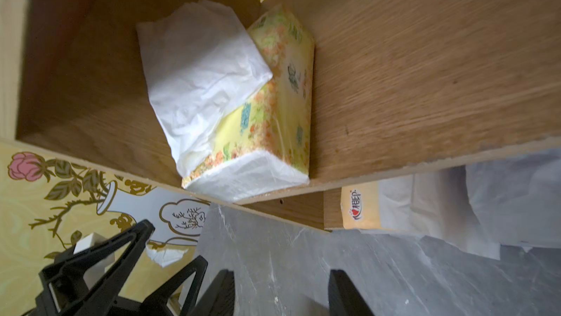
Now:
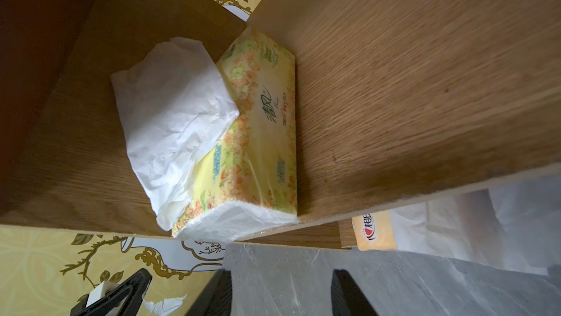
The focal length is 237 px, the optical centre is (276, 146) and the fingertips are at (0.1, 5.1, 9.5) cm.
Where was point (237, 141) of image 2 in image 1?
[268, 101]
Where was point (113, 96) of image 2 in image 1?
[138, 44]
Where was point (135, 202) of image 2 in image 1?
[149, 149]
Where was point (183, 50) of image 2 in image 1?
[212, 13]
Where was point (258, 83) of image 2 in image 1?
[286, 55]
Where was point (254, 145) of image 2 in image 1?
[280, 108]
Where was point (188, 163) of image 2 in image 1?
[215, 116]
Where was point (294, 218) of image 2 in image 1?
[306, 179]
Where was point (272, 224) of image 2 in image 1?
[283, 184]
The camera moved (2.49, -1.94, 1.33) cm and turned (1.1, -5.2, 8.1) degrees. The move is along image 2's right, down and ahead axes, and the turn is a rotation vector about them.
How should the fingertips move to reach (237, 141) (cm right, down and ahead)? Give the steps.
In image 1: (268, 101)
Lens distortion: small
With the camera's turn undone = (268, 101) rotated by (-1.1, 5.2, -8.1) degrees = (284, 106)
Shift in x = 284 - 237 = 47 px
Pixels from centre = 284 - 276 = 8 px
Depth = (focal length * move right - pixels from centre * move ahead) / shift = (237 * 2.49 - 8 * 1.33) / 47 = (590.13 - 10.64) / 47 = 579.49 / 47 = 12.3 cm
Right of the camera = (x - centre x) * depth / focal length = (237 - 276) * 12.3 / 237 = -2.0 cm
Down from the camera = (y - centre y) * depth / focal length = (141 - 146) * 12.3 / 237 = -0.3 cm
Offset = (right, down, depth) - fingertips = (-2.0, -0.3, 12.3) - (0.1, 5.1, 9.5) = (-2.1, -5.4, 2.8) cm
Is that point where the fingertips would close? no
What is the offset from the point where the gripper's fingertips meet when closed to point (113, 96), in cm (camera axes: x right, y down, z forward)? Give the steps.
In image 1: (138, 44)
Lens distortion: small
With the camera's turn undone = (138, 44) rotated by (-1.1, 5.2, -8.1) degrees = (155, 72)
Shift in x = 155 - 113 = 42 px
Pixels from centre = 155 - 276 = -121 px
Depth = (focal length * move right - pixels from centre * move ahead) / shift = (237 * 2.49 - (-121) * 1.33) / 42 = (590.13 - (-160.93)) / 42 = 751.06 / 42 = 17.9 cm
Right of the camera ≈ -12.4 cm
Down from the camera ≈ -3.6 cm
Offset = (right, down, depth) - fingertips = (-12.4, -3.6, 17.9) - (0.1, 5.1, 9.5) = (-12.5, -8.7, 8.4) cm
Is that point where the fingertips would close? no
